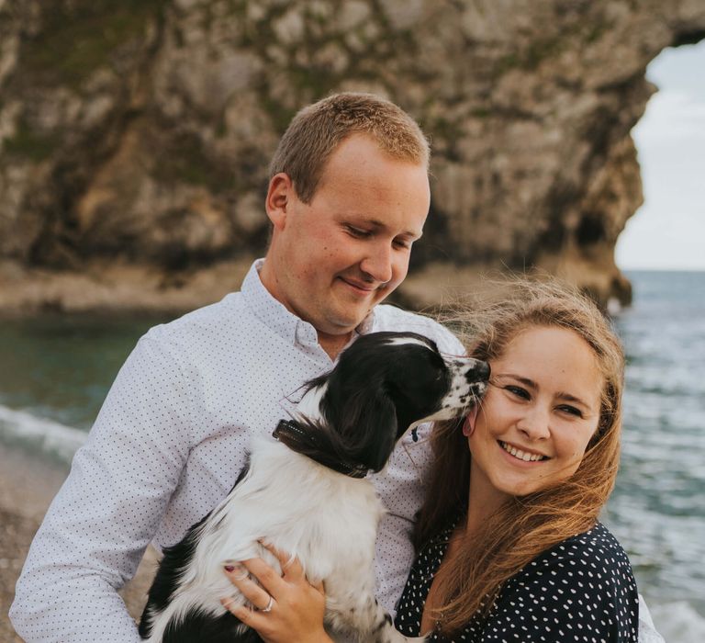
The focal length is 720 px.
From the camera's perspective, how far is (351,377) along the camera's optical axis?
8.16 feet

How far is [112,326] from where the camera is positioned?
85.8 ft

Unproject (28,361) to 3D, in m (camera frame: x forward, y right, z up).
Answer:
(18.72, -8.40, -1.04)

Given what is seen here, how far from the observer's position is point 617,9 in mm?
28203

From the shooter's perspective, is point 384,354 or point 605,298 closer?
point 384,354

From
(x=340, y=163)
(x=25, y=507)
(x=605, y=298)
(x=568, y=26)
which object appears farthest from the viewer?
(x=605, y=298)

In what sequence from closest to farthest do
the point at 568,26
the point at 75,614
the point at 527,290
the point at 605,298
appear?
the point at 75,614 → the point at 527,290 → the point at 568,26 → the point at 605,298

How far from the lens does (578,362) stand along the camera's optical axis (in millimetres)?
2492

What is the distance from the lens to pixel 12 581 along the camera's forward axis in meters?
6.12

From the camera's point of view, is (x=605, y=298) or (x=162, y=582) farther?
(x=605, y=298)

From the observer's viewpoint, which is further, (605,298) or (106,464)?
(605,298)

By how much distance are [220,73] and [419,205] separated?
1141 inches

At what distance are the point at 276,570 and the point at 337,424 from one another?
503 millimetres

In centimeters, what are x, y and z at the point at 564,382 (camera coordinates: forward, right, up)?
(245, 72, -21)

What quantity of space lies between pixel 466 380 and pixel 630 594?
2.93 ft

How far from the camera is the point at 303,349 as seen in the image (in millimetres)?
2814

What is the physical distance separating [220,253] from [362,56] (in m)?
10.1

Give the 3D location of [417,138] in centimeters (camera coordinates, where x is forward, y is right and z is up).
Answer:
(275, 25, 70)

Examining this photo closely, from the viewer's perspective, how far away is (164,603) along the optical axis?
238 cm

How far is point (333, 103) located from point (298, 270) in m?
0.68

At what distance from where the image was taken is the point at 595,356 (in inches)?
99.9

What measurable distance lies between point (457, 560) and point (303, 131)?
66.7 inches

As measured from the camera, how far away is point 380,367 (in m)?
2.55
